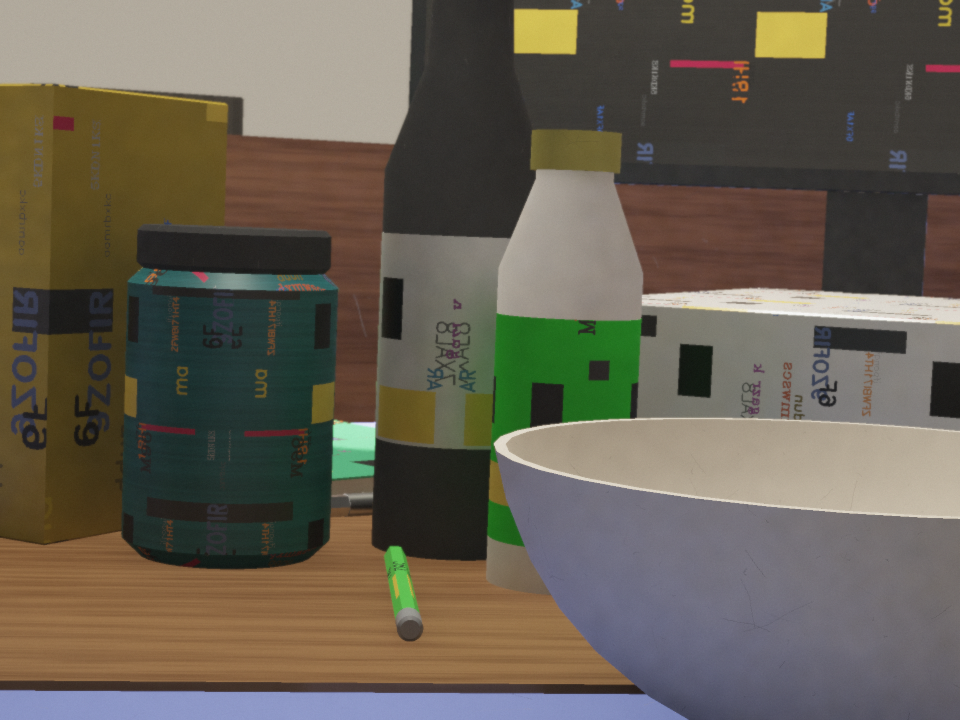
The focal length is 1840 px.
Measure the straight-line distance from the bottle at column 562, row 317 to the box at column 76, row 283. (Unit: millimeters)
distance from the bottle at column 562, row 317 to the box at column 76, row 283 is roughly 182 mm

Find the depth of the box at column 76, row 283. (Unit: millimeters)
The distance from the camera to the box at column 76, row 283 is 654 mm.

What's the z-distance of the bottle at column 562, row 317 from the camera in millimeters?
The distance from the camera to the bottle at column 562, row 317 is 593 mm.

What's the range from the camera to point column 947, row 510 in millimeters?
Point column 947, row 510 is at a depth of 529 mm.

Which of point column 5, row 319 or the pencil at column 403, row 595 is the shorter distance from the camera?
Point column 5, row 319 and the pencil at column 403, row 595 differ in depth, and the closer of them is the pencil at column 403, row 595.

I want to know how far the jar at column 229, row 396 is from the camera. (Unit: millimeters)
The camera is separated from the jar at column 229, row 396 by 610 mm.

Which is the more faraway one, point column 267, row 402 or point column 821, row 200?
As for point column 267, row 402 and point column 821, row 200, the farther away is point column 821, row 200.

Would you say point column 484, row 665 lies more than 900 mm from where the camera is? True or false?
false

